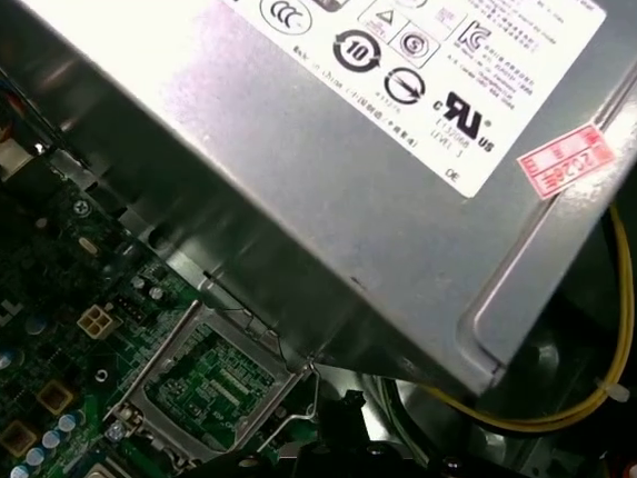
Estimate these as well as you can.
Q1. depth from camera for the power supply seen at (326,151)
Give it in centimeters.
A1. about 5.7 centimeters

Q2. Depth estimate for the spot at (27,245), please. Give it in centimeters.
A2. about 18.1 centimeters

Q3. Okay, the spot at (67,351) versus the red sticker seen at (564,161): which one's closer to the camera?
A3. the red sticker seen at (564,161)

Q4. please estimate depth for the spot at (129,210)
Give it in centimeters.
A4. about 19.7 centimeters

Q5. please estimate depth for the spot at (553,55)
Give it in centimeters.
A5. about 6.7 centimeters

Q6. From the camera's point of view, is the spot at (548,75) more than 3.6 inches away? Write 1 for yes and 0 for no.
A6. 0

